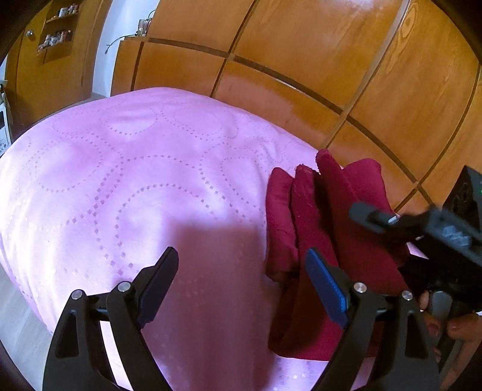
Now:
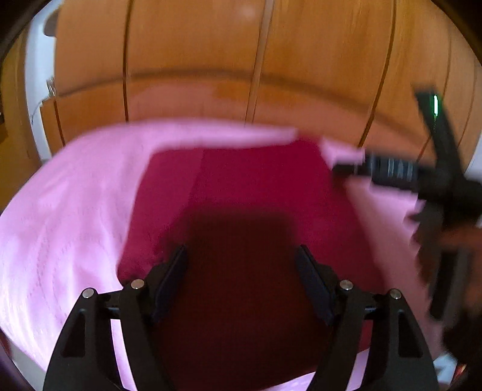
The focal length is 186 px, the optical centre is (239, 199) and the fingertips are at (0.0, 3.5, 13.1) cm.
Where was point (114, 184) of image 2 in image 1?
[214, 150]
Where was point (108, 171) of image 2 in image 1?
[205, 134]
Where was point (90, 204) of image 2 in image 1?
[182, 157]
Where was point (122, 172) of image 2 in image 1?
[222, 142]
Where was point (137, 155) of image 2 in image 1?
[233, 133]
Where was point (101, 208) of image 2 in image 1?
[201, 168]
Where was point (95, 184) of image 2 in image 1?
[188, 139]
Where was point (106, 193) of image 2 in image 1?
[205, 155]
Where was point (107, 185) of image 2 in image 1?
[204, 148]
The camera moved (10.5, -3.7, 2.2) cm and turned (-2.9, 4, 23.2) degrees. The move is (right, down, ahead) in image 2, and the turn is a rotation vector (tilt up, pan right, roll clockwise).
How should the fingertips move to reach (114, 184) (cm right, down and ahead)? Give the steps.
Match in image 1: (214, 150)
Lens distortion: too large to triangulate
Depth by eye ≈ 23.6 cm
Right of the camera ≈ -19.2 cm
Down from the camera ≈ -2.3 cm
From the fingertips = (right, down, depth) - fingertips = (-19.2, -2.3, 23.6) - (0.0, 3.5, 13.1) = (-19.2, -5.8, 10.5) cm
Between the fingers? no
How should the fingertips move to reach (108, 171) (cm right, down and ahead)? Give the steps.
Match in image 1: (205, 134)
Lens distortion: too large to triangulate
Depth by eye ≈ 25.5 cm
Right of the camera ≈ -22.1 cm
Down from the camera ≈ -4.8 cm
From the fingertips = (right, down, depth) - fingertips = (-22.1, -4.8, 25.5) - (0.0, 3.5, 13.1) = (-22.1, -8.3, 12.4) cm
Between the fingers? no
